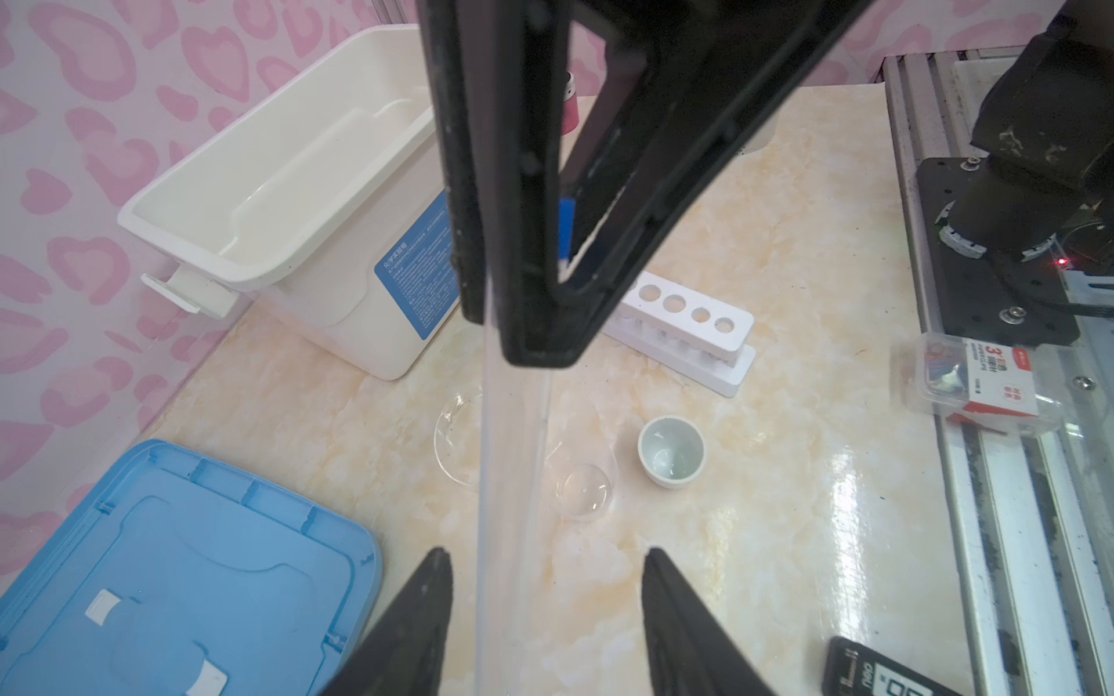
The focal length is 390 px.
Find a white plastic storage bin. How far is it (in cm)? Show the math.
Pixel: (261, 216)
Endpoints: (249, 111), (422, 349)
Span in pixels = sqrt((422 - 249)**2 + (349 - 111)**2) = 294 px
Actual span ~ 27.9 cm
Distance from the camera = focal length * actual span / span in pixels = 390 * 27.9 / 294 = 37.0 cm
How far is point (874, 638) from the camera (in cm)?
22.0
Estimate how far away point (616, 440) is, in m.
0.312
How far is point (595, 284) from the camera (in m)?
0.066
